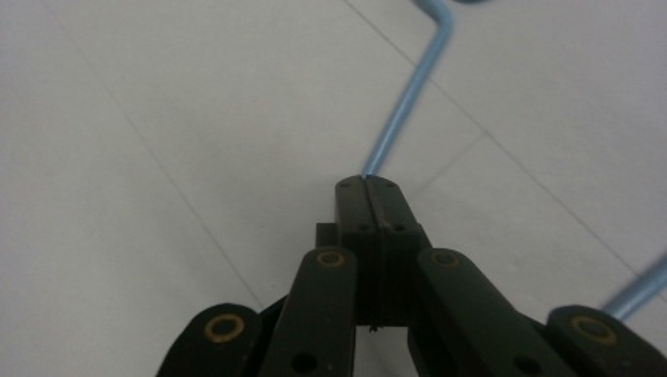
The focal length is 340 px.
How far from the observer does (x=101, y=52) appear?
0.142 meters

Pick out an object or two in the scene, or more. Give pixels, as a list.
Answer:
- blue wire (405, 101)

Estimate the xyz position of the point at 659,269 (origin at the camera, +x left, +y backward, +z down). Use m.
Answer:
(-0.091, -0.095, 0.023)

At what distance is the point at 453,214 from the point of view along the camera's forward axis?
107mm

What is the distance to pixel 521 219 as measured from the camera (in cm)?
10.3

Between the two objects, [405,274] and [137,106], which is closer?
[405,274]

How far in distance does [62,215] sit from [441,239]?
5.67 inches

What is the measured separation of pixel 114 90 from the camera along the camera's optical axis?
13.8cm

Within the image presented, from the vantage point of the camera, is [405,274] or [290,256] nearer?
[405,274]

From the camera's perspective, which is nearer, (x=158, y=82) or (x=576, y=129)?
(x=576, y=129)

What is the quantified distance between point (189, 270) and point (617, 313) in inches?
5.25

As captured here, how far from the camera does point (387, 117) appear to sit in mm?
115

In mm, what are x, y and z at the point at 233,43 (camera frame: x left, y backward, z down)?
(38, -131, -56)

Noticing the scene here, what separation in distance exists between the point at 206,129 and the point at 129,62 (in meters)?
0.048

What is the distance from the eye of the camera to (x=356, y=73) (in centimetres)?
12.0

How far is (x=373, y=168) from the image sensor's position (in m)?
0.114

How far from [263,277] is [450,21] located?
0.108m

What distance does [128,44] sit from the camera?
0.140 metres
